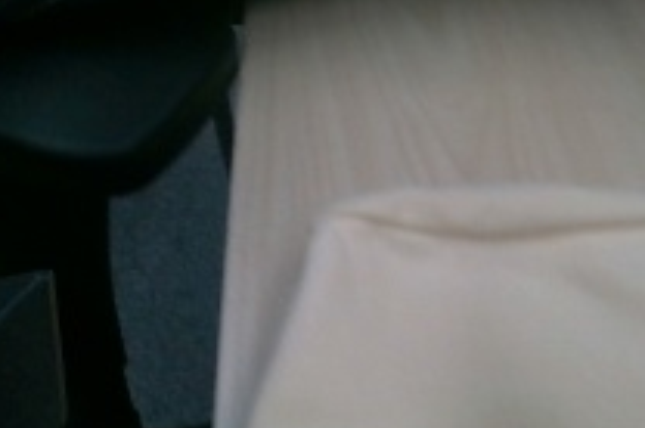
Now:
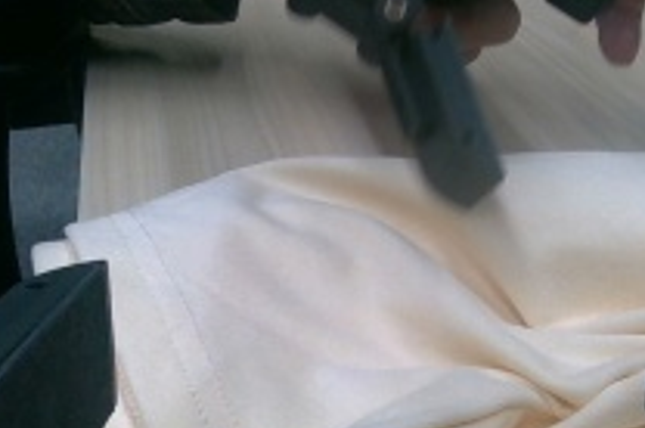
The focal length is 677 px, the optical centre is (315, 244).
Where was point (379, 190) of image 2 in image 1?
moved
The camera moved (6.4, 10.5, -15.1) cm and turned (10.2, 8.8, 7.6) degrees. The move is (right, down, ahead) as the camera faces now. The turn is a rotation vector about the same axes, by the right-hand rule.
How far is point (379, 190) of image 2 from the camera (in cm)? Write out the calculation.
Same point in image 1: it moved, so can't triangulate
Estimated depth ~ 18.8 cm
